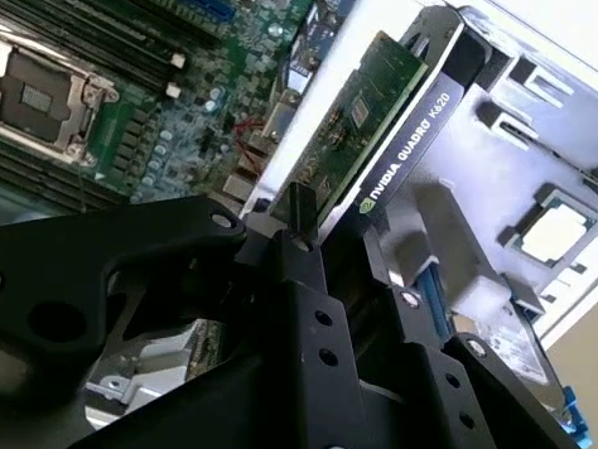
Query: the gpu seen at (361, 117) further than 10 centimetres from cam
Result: yes
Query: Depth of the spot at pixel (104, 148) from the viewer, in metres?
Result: approx. 0.374 metres
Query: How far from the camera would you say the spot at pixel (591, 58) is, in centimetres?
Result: approx. 36.2 centimetres
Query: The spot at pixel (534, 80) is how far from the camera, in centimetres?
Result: approx. 34.3 centimetres
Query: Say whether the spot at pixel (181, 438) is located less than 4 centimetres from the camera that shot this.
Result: no
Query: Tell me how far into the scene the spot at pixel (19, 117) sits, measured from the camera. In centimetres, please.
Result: approx. 36.2 centimetres
